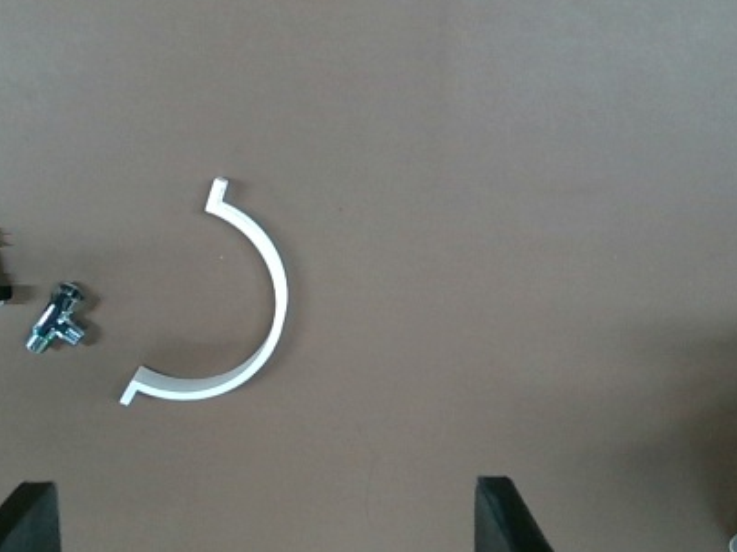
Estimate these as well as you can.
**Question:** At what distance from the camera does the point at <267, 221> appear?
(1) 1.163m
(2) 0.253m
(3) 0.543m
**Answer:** 3

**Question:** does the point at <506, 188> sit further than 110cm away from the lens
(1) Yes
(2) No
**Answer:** 2

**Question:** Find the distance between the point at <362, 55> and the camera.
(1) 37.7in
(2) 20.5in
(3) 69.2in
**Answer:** 2

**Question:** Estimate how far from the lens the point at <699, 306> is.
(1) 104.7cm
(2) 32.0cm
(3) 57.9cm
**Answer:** 3

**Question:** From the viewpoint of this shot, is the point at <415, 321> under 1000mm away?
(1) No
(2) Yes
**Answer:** 2

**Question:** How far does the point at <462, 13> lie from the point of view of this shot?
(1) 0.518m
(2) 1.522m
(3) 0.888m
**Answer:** 1

